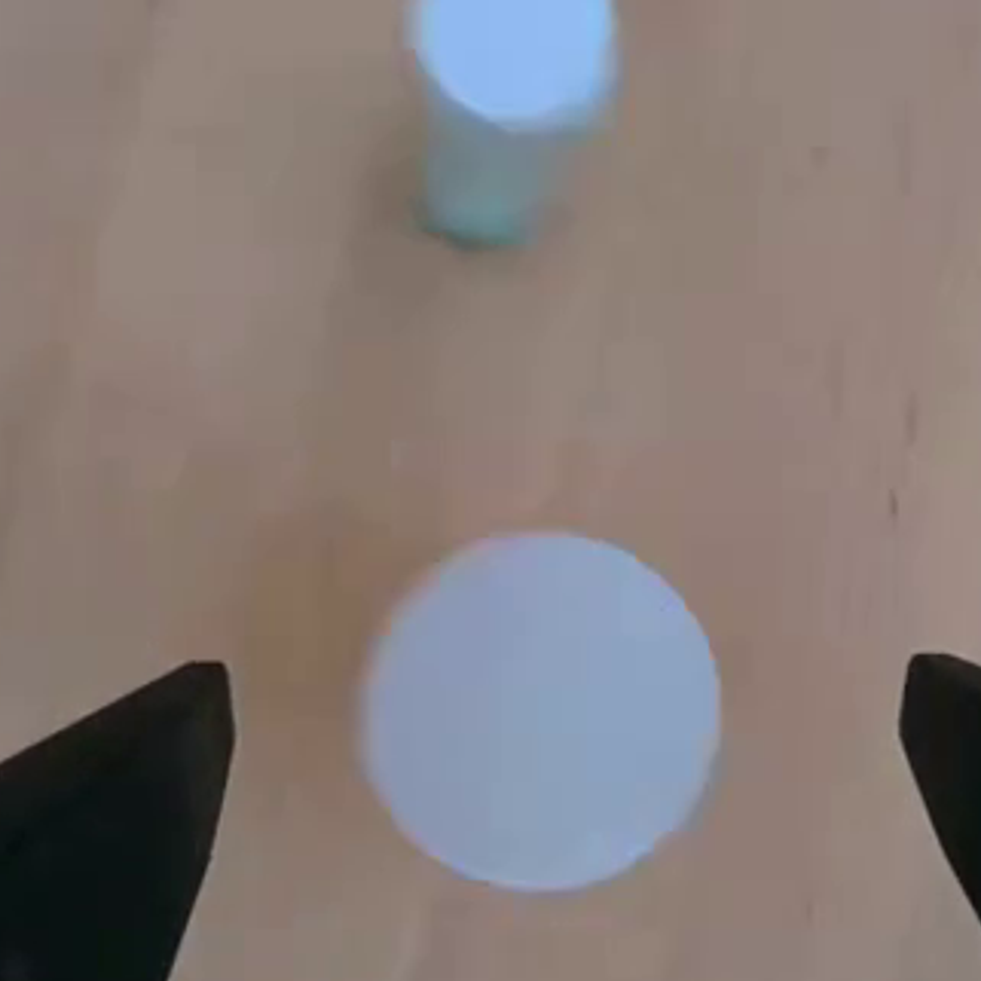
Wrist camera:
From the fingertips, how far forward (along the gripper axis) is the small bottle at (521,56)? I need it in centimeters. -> Approximately 4.7 centimeters
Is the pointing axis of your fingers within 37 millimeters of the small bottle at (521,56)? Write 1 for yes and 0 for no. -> 0
